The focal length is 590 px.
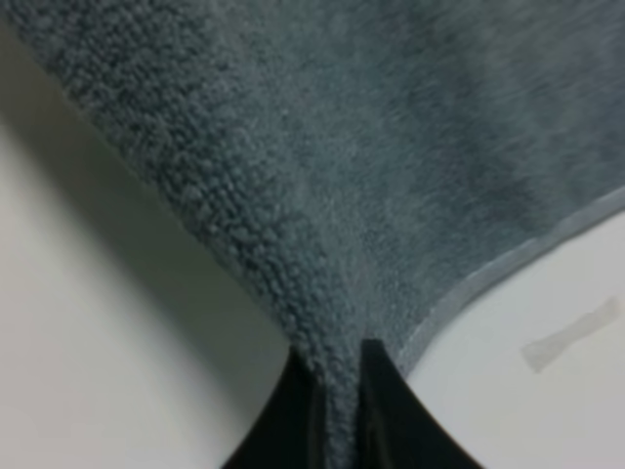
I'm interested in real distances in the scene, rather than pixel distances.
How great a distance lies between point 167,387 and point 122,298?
29 millimetres

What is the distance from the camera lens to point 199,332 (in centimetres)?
17.2

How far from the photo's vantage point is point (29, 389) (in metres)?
0.162

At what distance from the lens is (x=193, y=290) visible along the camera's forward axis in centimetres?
17.1

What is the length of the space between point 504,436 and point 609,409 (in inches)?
1.83

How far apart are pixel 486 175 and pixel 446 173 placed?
0.047 feet

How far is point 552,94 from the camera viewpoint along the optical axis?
20.9cm

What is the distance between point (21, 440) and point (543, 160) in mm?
183

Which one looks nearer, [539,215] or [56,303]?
[56,303]

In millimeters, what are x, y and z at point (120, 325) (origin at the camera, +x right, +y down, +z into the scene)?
(-55, 26, 169)

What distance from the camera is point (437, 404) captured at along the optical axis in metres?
0.200

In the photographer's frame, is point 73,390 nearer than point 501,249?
Yes

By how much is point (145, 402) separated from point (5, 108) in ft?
0.290

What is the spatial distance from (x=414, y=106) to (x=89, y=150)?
102mm

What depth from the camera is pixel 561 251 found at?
0.714 feet

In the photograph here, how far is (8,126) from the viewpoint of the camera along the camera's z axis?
16.0 cm

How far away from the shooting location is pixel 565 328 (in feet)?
0.713

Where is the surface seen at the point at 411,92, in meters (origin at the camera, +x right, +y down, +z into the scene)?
(0.032, -0.047, 0.196)

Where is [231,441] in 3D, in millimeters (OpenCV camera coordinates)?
(-25, 61, 178)

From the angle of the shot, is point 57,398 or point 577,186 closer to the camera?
point 57,398

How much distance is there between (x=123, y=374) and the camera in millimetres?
169
